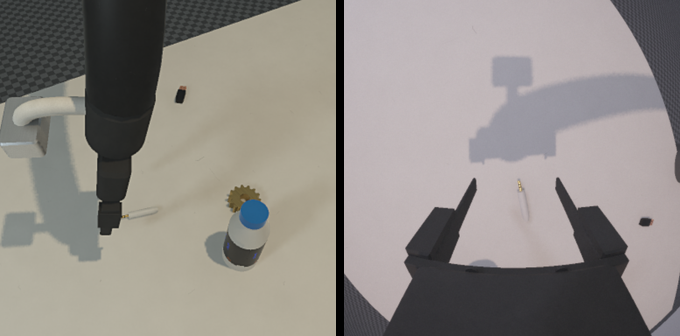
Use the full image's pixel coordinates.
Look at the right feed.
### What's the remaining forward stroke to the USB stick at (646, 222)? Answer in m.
around 0.072 m

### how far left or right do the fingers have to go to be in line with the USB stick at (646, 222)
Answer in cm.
24.3 cm right

